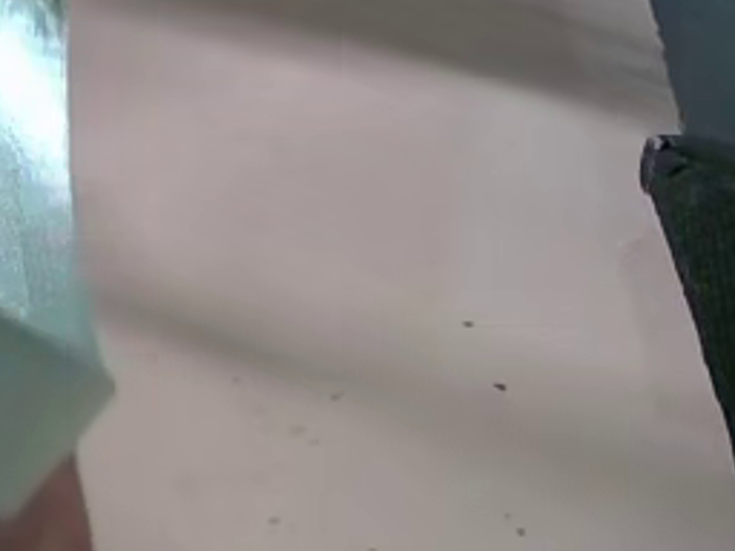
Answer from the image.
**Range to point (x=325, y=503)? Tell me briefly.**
Roughly 257 millimeters from the viewpoint.

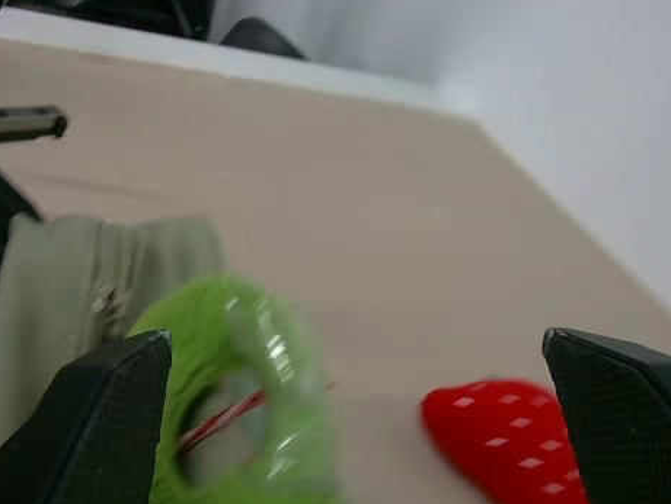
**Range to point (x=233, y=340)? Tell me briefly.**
Roughly 142 millimeters from the viewpoint.

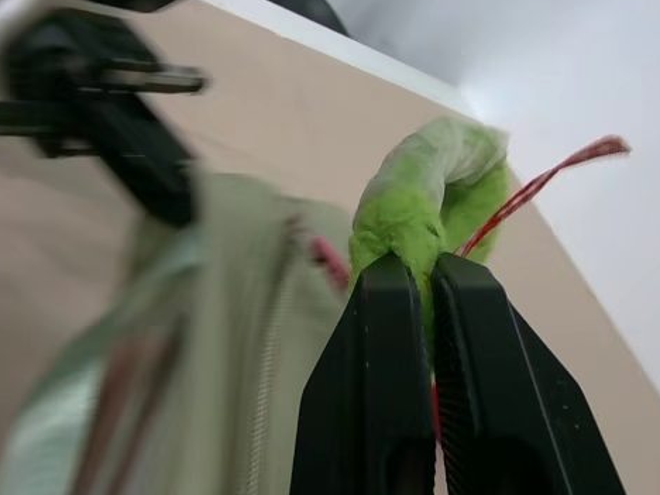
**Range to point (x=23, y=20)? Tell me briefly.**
Roughly 210 millimeters from the viewpoint.

